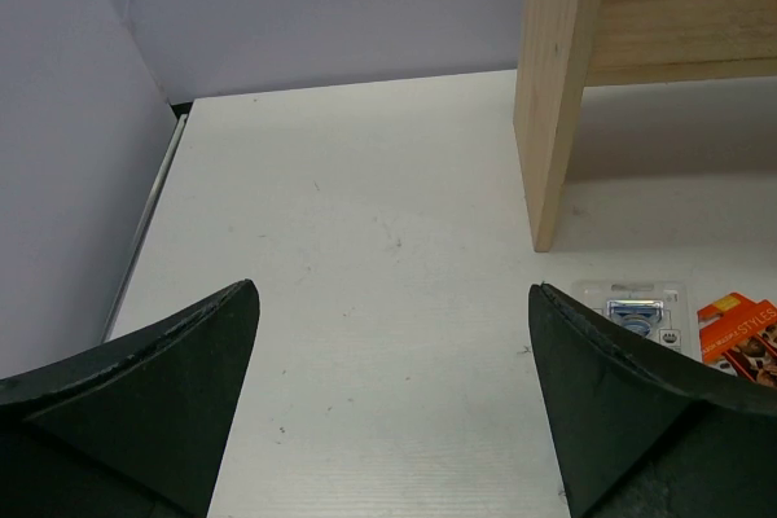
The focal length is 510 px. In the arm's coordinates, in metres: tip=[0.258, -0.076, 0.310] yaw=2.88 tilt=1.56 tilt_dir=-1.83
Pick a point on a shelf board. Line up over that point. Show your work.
Shelf board: pixel (697, 7)
Where the gripper would land: (438, 501)
Offset right in the image: about 0.210 m
Offset up in the image: about 0.293 m
Image right, in the arm's axes = (cos(yaw), sin(yaw)) = (cos(2.88), sin(2.88)) = (-0.966, 0.259)
Image up, in the arm's axes = (-sin(yaw), cos(yaw)) = (-0.259, -0.966)
Move = offset right * image right + offset up * image up = 0.210 * (-0.966, 0.259) + 0.293 * (-0.259, -0.966) = (-0.279, -0.229) m
New position = tip + move = (0.258, -0.076) + (-0.279, -0.229) = (-0.021, -0.305) m
Distance to move = sqrt((-0.279)^2 + (-0.229)^2) = 0.361 m
Lined up before moving (within 0.02 m)? 0.361 >= 0.02, so no
